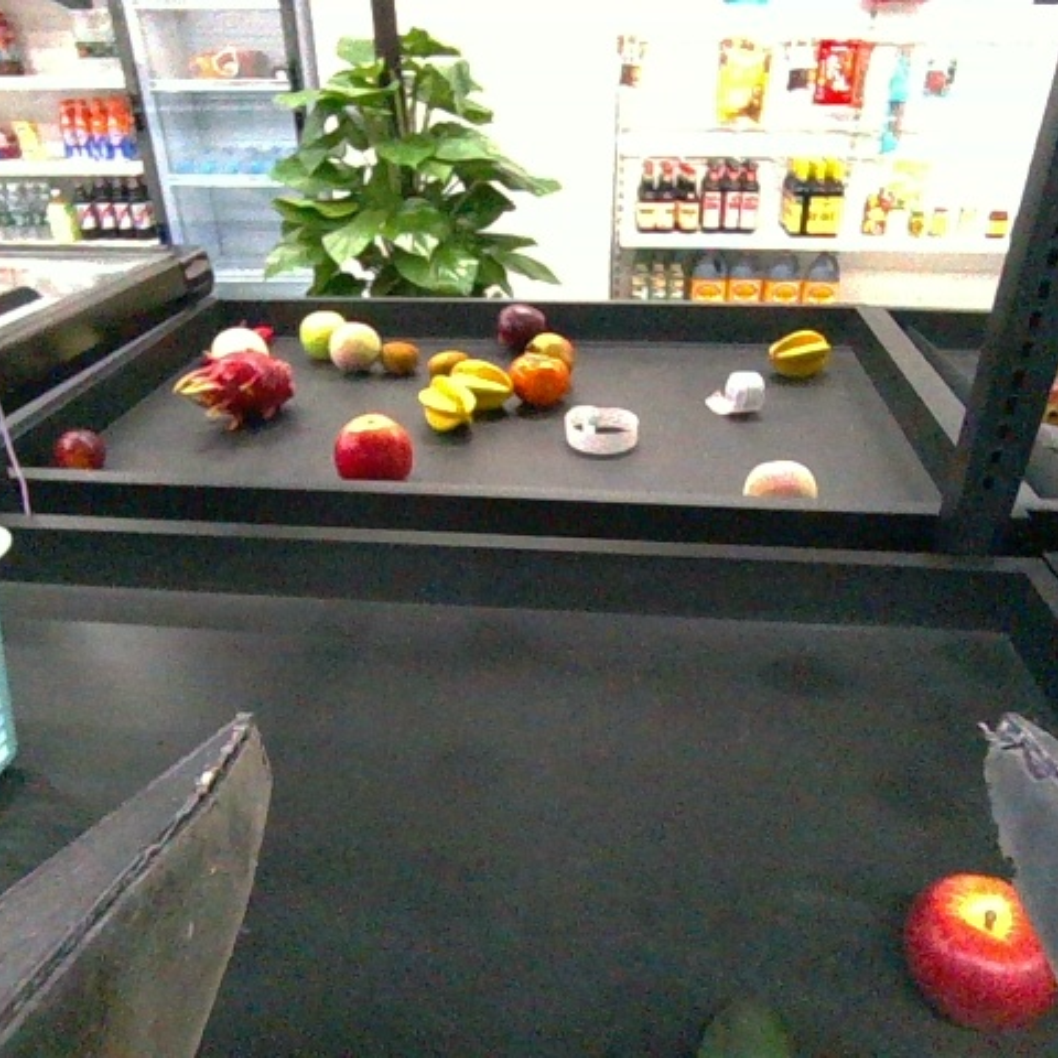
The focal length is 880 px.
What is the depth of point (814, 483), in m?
0.970
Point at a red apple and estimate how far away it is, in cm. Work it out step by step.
Location: (371, 446)
Endpoints: (336, 446), (411, 446)
Size in pixels = 411 − 336 = 75 px
Physical size ≈ 8.9 cm
Distance from the camera = focal length × physical size ÷ size in pixels = 880 × 8.9 ÷ 75 = 104.4 cm
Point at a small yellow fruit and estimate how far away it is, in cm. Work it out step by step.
Location: (803, 353)
Endpoints: (770, 354), (829, 354)
Size in pixels = 829 − 770 = 59 px
Physical size ≈ 9.1 cm
Distance from the camera = focal length × physical size ÷ size in pixels = 880 × 9.1 ÷ 59 = 135.7 cm
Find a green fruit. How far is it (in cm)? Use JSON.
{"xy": [739, 1023], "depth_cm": 45.4}
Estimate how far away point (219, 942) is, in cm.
8.6
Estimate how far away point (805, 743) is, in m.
0.689
